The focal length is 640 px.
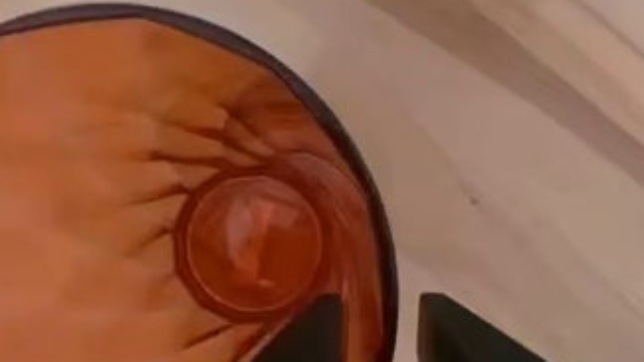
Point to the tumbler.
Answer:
[98,234]

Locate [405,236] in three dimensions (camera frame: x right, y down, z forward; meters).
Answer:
(0.032, 0.022, 0.249)

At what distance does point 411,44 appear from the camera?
25.1 centimetres

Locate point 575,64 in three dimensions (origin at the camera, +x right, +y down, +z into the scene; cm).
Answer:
(9.7, -4.5, 24.8)

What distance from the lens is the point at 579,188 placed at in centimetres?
24.6

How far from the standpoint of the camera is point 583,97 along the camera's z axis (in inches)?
9.73

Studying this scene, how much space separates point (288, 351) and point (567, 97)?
0.659ft

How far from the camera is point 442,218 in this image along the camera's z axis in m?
0.248

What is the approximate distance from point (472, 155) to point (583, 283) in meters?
0.065

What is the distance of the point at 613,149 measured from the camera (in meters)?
0.246

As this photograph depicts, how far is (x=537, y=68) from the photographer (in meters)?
0.249

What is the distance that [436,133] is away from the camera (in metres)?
0.250

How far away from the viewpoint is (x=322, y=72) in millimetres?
253

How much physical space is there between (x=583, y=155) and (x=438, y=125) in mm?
56
